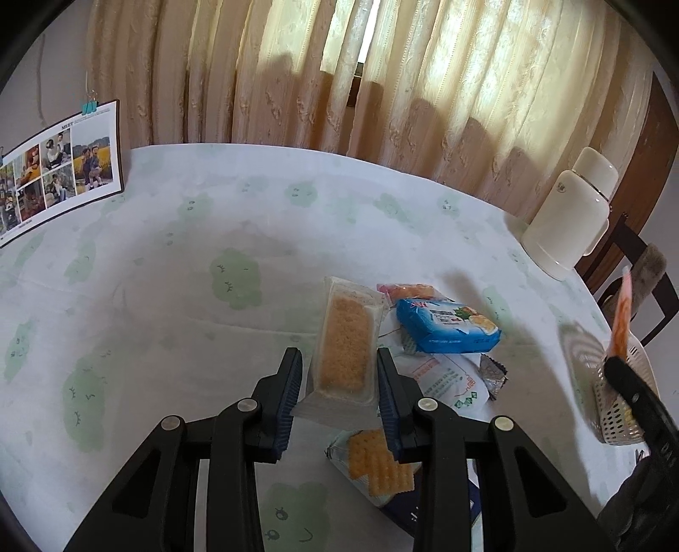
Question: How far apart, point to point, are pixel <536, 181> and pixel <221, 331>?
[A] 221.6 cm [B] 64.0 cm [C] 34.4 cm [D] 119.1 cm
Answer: D

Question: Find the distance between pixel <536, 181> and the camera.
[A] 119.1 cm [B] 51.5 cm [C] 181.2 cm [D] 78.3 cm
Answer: D

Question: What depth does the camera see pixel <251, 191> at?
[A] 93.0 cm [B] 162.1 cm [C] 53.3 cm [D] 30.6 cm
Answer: D

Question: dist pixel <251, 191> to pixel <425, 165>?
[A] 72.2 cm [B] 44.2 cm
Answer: A

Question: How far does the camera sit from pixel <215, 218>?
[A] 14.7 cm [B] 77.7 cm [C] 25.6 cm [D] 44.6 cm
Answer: C

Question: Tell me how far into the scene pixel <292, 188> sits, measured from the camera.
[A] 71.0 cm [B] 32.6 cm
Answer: B

